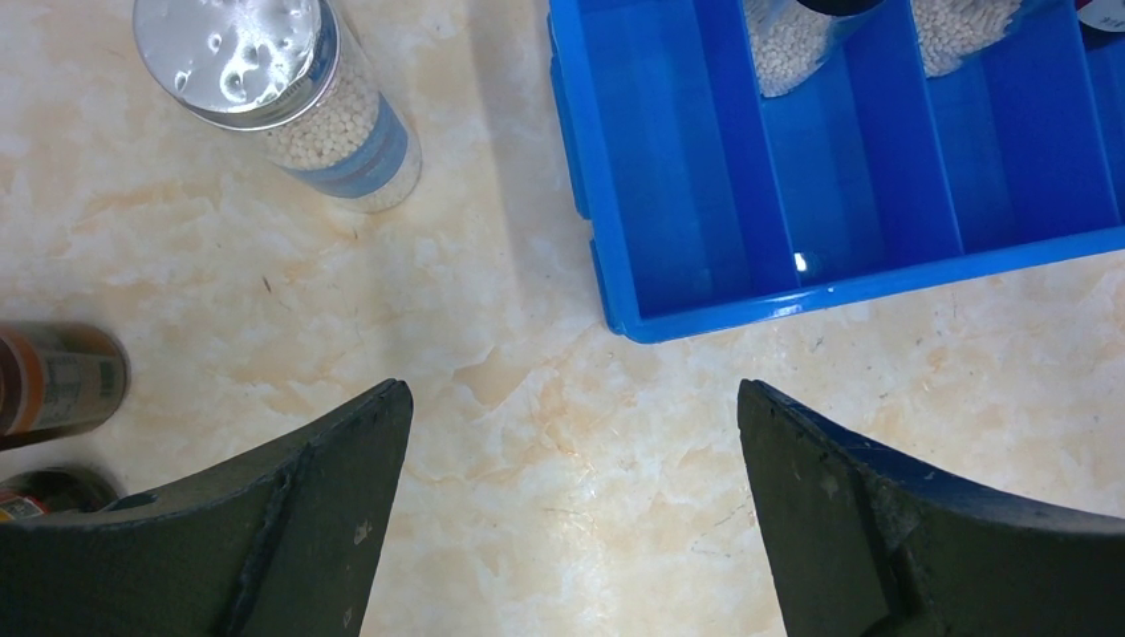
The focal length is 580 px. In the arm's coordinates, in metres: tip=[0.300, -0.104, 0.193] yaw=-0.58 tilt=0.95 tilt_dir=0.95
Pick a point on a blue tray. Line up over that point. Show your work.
Blue tray: at (892, 182)
Spot straight below the gripper: (555, 376)
Error right in the image: about 0.185 m
Error up in the image: about 0.107 m
Image right, in the arm's axes = (cos(yaw), sin(yaw)) = (cos(-0.58), sin(-0.58)) = (0.836, -0.548)
Image up, in the arm's axes = (-sin(yaw), cos(yaw)) = (0.548, 0.836)
Move = error right * image right + error up * image up = 0.185 * (0.836, -0.548) + 0.107 * (0.548, 0.836) = (0.213, -0.012) m
New position = tip + move = (0.300, -0.104) + (0.213, -0.012) = (0.513, -0.116) m
Length of the move = sqrt(0.213^2 + (-0.012)^2) = 0.213 m
Lined up already (within 0.02 m)? 0.213 >= 0.02, so no
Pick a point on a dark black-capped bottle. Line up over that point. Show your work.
Dark black-capped bottle: at (60, 490)
Spot straight below the gripper: (555, 376)
Error right in the image: about -0.246 m
Error up in the image: about -0.056 m
Image right, in the arm's axes = (cos(yaw), sin(yaw)) = (cos(-0.58), sin(-0.58)) = (0.836, -0.548)
Image up, in the arm's axes = (-sin(yaw), cos(yaw)) = (0.548, 0.836)
Move = error right * image right + error up * image up = -0.246 * (0.836, -0.548) + (-0.056) * (0.548, 0.836) = (-0.236, 0.088) m
New position = tip + move = (0.300, -0.104) + (-0.236, 0.088) = (0.064, -0.016) m
Length of the move = sqrt((-0.236)^2 + 0.088^2) = 0.252 m
Lined up already (within 0.02 m)? 0.252 >= 0.02, so no
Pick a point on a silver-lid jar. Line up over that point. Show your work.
Silver-lid jar: at (259, 63)
Spot straight below the gripper: (555, 376)
Error right in the image: about -0.094 m
Error up in the image: about 0.098 m
Image right, in the arm's axes = (cos(yaw), sin(yaw)) = (cos(-0.58), sin(-0.58)) = (0.836, -0.548)
Image up, in the arm's axes = (-sin(yaw), cos(yaw)) = (0.548, 0.836)
Move = error right * image right + error up * image up = -0.094 * (0.836, -0.548) + 0.098 * (0.548, 0.836) = (-0.025, 0.133) m
New position = tip + move = (0.300, -0.104) + (-0.025, 0.133) = (0.275, 0.029) m
Length of the move = sqrt((-0.025)^2 + 0.133^2) = 0.135 m
Lined up already (within 0.02 m)? 0.135 >= 0.02, so no
